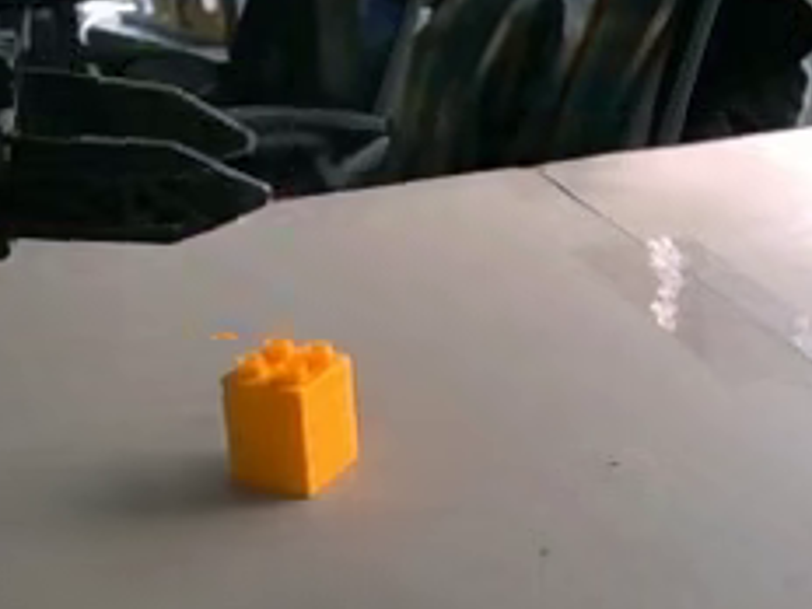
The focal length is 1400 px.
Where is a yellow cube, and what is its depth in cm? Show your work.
Pixel: (292, 418)
Endpoints: (290, 341), (290, 495)
Size in the image = 495 - 341 = 154 px
True size ≈ 4.9 cm
Distance from the camera = focal length · true size / size in the image = 1400 · 4.9 / 154 = 44.5 cm
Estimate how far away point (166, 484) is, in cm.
46.5
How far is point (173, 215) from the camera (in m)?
0.407
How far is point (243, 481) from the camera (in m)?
0.457
